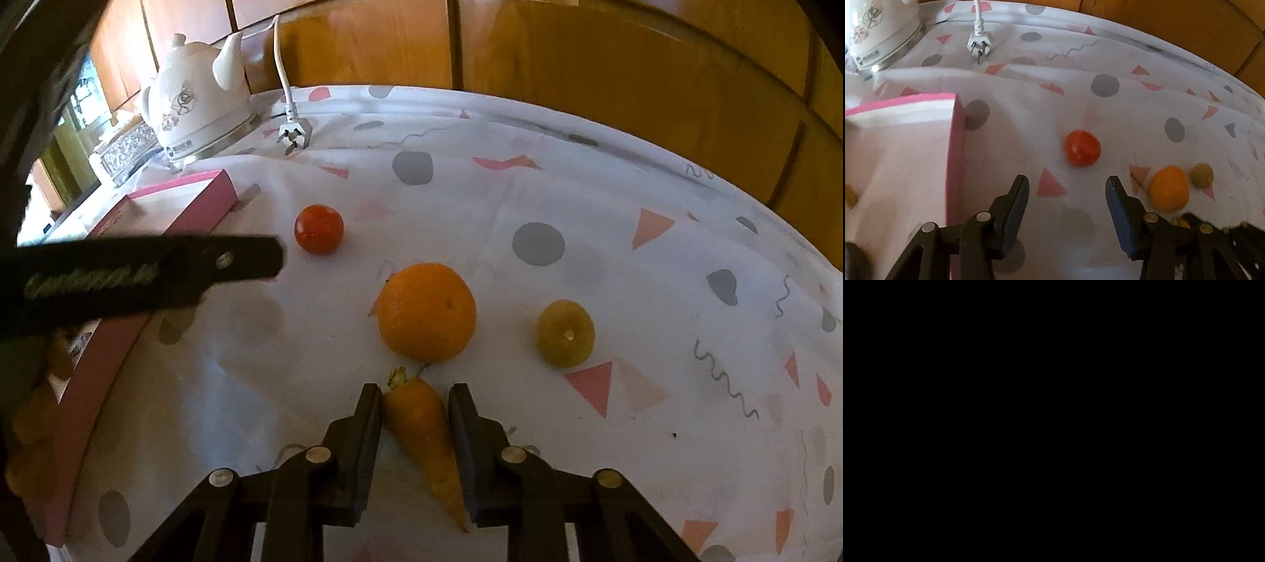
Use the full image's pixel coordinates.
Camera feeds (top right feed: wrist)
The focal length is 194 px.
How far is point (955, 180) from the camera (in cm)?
11.6
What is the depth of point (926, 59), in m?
0.198
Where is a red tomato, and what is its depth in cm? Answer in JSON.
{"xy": [1082, 149], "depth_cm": 14.5}
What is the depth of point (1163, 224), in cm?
6.9
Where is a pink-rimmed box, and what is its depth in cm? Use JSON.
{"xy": [955, 145], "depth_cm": 12.3}
